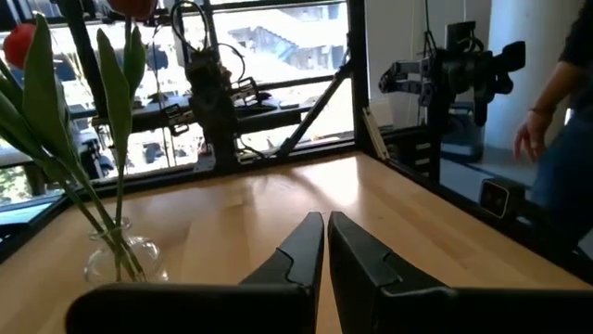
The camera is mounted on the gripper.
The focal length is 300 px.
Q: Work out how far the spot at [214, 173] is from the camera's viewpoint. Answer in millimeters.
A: 752 mm
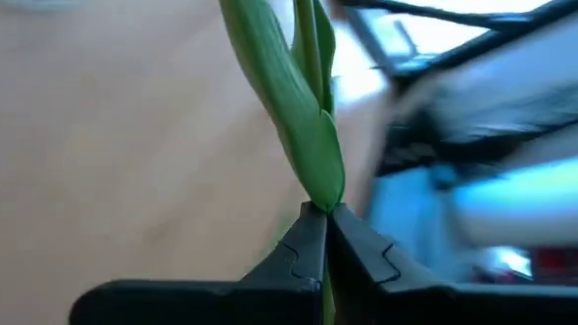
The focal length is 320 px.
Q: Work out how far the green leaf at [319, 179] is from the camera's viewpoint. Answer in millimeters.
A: 102 mm
